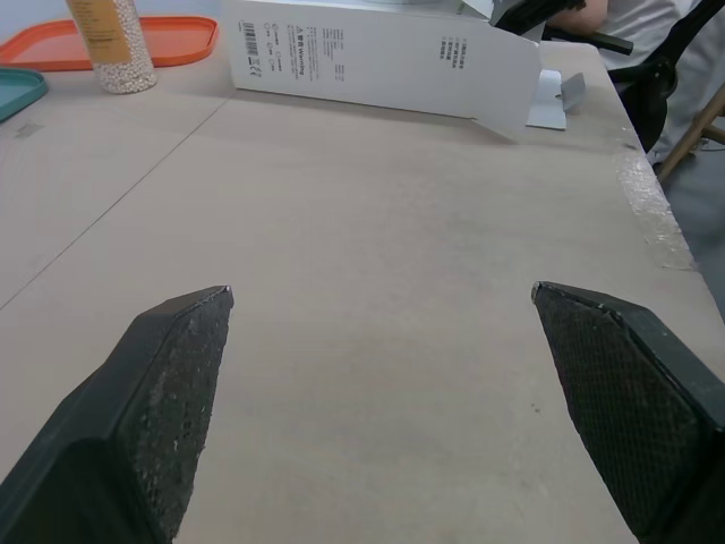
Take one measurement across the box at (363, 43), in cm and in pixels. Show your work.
Physical size: about 28.6 cm
Opposite edges: (223, 18), (538, 75)
Size in the image = sqrt((538 - 223)^2 + (75 - 18)^2) = 320 px
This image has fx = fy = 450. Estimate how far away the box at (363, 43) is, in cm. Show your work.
Depth = focal length * physical size / size in the image = 450 * 28.6 / 320 = 40.2 cm
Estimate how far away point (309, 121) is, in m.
0.405
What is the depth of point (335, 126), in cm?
39.9
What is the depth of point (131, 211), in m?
0.302
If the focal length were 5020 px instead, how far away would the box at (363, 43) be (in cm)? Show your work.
Depth = focal length * physical size / size in the image = 5020 * 28.6 / 320 = 448.7 cm
